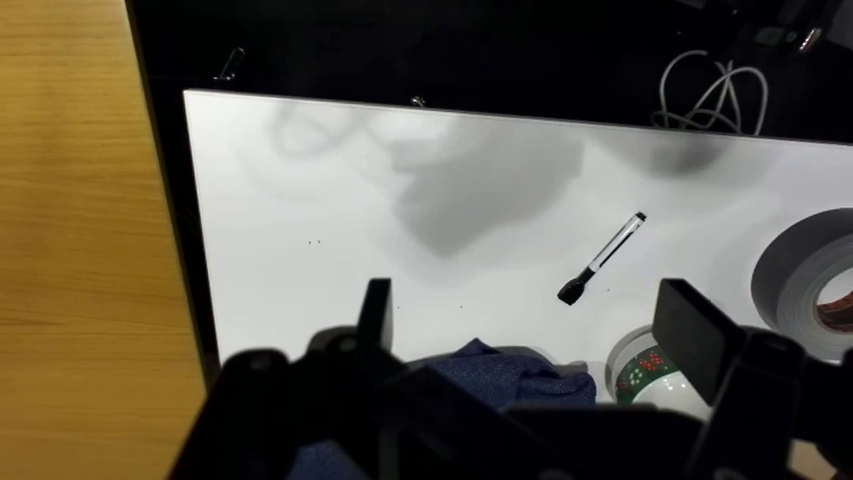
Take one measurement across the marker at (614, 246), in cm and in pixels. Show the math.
Real size ~ 12.1 cm
Edge pixels: (562, 301), (645, 216)
Size in the image = sqrt((645 - 562)**2 + (301 - 216)**2) = 119 px
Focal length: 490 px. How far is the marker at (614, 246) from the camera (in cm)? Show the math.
Distance = focal length * real size / size in the image = 490 * 12.1 / 119 = 49.8 cm
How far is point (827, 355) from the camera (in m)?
0.478
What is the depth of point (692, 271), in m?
0.512
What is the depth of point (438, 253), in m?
0.521
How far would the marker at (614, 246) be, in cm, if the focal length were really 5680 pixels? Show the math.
Distance = focal length * real size / size in the image = 5680 * 12.1 / 119 = 577.5 cm
